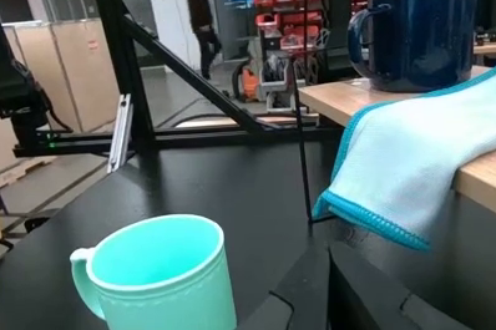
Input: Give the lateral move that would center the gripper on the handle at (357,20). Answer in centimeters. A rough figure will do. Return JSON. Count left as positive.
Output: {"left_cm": -4}
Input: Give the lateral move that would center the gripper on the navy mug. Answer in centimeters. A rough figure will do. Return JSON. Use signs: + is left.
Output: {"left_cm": -9}
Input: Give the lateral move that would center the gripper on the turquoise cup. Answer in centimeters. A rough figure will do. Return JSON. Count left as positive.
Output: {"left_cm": 9}
